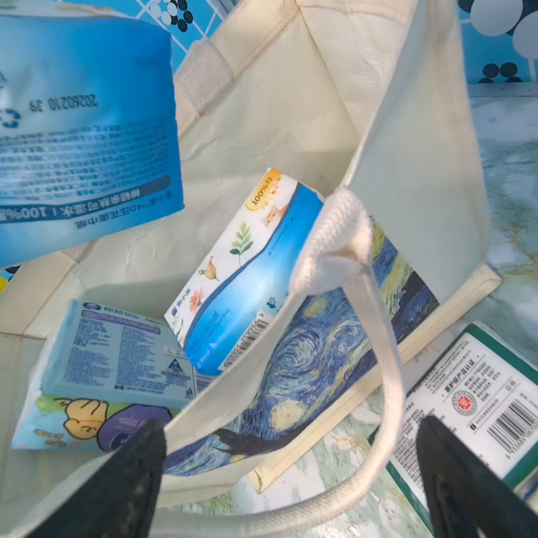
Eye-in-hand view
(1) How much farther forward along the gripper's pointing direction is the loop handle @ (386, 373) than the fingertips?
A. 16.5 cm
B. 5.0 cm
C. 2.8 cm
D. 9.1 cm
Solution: B
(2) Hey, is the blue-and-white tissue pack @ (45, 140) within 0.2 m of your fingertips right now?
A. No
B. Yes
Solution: B
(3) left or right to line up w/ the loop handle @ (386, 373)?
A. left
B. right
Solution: B
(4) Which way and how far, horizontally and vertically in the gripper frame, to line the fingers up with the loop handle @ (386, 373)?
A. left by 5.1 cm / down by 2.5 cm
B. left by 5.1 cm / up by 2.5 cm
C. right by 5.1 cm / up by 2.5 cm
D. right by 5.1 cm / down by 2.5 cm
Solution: D
